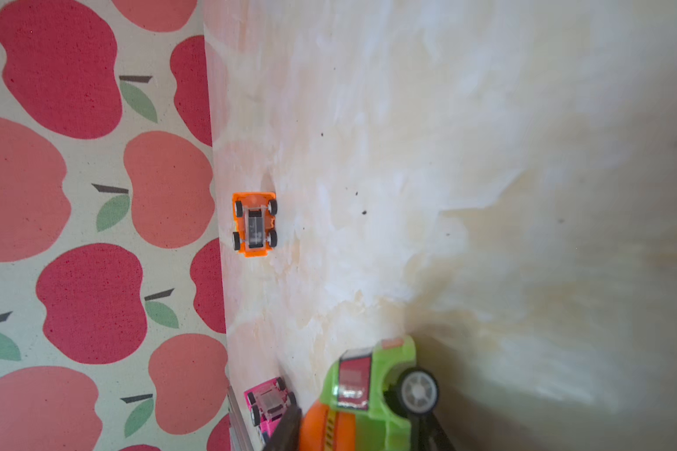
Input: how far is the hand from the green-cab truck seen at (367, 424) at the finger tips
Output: 1.5 cm
